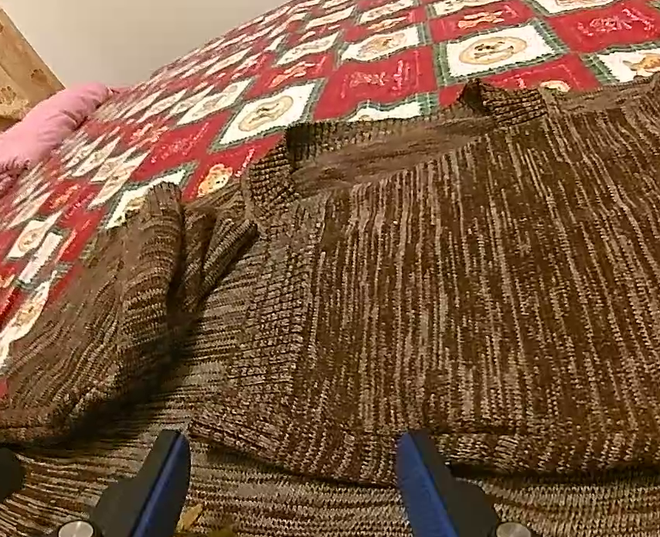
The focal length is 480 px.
**So how far away from us is the red patchwork bedspread located at (503, 15) in this picture, in centimeters? Just the number.**
35.9

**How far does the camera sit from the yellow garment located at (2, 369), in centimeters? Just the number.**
No yellow garment visible

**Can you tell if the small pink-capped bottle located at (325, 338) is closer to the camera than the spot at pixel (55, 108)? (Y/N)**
Not in the image

